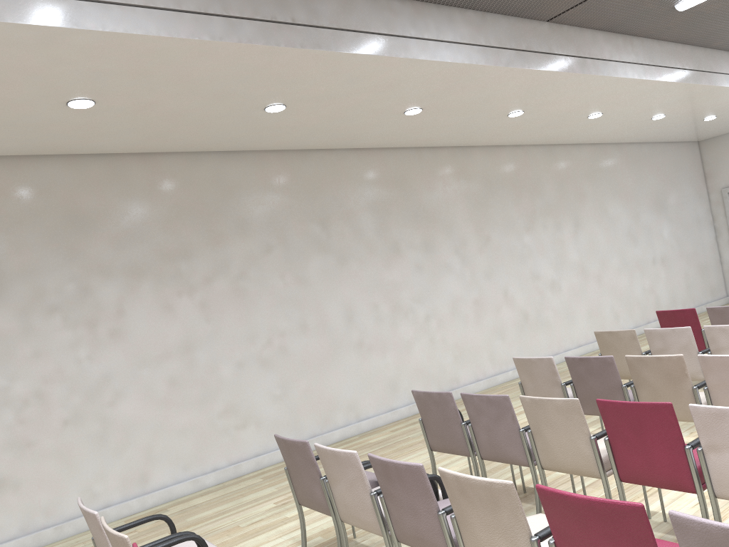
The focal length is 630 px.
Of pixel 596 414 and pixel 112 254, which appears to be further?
pixel 112 254

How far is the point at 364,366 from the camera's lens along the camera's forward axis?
25.7ft

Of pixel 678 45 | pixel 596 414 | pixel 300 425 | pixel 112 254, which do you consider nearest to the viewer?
pixel 596 414

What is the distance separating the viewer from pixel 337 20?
4712 millimetres

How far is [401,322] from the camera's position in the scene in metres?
8.27

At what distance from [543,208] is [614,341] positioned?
173 inches

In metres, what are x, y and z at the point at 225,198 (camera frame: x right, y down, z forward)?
(-1.55, -0.84, 7.02)

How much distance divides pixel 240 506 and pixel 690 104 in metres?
8.19

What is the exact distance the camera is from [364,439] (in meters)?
7.30

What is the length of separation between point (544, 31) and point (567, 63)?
40 centimetres

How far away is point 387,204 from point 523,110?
206 centimetres

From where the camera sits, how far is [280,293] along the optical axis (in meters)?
7.28

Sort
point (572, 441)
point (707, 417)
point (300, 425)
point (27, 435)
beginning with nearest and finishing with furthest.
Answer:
point (707, 417)
point (572, 441)
point (27, 435)
point (300, 425)

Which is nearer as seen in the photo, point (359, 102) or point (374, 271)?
point (359, 102)

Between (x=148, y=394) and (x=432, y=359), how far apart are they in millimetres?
3781

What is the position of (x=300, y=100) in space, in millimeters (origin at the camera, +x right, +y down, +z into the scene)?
(-581, -1562, 5691)

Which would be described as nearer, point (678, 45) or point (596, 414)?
point (596, 414)

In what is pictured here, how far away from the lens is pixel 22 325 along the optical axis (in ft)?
18.8

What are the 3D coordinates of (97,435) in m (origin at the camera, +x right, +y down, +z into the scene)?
(-2.52, 1.53, 5.98)

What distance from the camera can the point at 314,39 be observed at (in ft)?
15.0

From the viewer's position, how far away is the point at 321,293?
24.9 ft

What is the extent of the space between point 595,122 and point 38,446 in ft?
26.9

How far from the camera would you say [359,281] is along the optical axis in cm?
794
